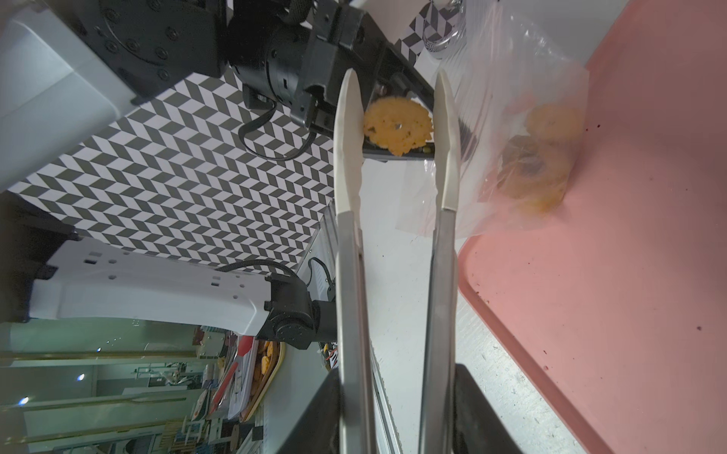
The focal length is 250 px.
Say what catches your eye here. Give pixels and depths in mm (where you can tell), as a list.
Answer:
- round yellow ridged cookie (394, 126): 161 mm
- clear plastic resealable bag (511, 79)

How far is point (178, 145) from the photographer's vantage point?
0.457 metres

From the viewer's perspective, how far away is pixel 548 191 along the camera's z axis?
0.657 feet

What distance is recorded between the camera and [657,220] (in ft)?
0.537

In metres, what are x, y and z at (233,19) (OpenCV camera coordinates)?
(-0.116, -0.162, 0.203)

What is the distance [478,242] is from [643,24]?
198 millimetres

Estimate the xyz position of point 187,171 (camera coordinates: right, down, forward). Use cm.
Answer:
(-36.8, -11.6, 48.8)

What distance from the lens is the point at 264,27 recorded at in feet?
0.638

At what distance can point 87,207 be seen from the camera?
47.3 centimetres

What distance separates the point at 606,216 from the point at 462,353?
6.25 inches

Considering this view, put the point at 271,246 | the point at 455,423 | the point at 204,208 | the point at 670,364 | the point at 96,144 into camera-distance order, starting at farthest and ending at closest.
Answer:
the point at 271,246
the point at 204,208
the point at 96,144
the point at 670,364
the point at 455,423

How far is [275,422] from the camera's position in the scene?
529mm

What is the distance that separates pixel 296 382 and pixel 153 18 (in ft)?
1.716

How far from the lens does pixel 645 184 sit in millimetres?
172

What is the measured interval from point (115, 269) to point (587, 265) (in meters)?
0.443

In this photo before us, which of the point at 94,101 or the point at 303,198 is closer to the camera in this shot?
the point at 94,101

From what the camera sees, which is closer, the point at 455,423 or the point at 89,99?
the point at 455,423

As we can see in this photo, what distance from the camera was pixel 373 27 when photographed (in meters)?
0.150
